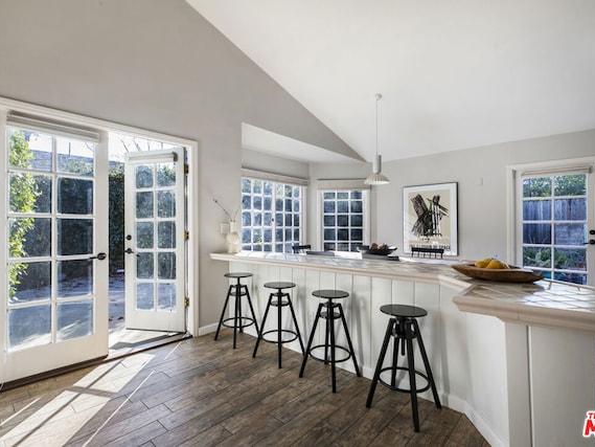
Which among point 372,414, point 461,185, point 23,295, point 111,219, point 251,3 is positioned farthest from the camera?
point 111,219

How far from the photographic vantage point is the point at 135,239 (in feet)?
11.2

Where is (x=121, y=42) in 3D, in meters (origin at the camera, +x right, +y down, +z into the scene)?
(-1.56, -1.60, 2.78)

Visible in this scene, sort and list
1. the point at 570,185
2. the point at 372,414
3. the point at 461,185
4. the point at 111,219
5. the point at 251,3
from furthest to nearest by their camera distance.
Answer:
1. the point at 111,219
2. the point at 461,185
3. the point at 570,185
4. the point at 251,3
5. the point at 372,414

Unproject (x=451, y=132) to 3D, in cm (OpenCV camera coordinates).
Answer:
(208, -123, 422)

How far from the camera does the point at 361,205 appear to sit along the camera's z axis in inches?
223

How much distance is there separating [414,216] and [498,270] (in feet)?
11.4

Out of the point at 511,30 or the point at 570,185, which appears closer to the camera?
the point at 511,30

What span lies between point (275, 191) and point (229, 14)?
271 cm

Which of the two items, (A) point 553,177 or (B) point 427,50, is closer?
(B) point 427,50

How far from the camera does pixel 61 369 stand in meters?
2.52

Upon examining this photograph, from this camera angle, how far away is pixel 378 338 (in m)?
2.38

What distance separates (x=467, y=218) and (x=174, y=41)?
169 inches

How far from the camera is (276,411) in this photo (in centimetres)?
195

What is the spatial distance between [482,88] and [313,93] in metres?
1.96

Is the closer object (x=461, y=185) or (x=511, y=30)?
(x=511, y=30)

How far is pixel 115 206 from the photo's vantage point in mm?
6461

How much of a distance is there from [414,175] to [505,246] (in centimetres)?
165

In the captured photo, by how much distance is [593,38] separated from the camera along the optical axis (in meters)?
2.56

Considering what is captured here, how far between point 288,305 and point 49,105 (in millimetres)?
2474

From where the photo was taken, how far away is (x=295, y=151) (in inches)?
193

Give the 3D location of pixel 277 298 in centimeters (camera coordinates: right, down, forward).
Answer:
(-18, 70, 292)

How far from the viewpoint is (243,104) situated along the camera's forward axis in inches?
146
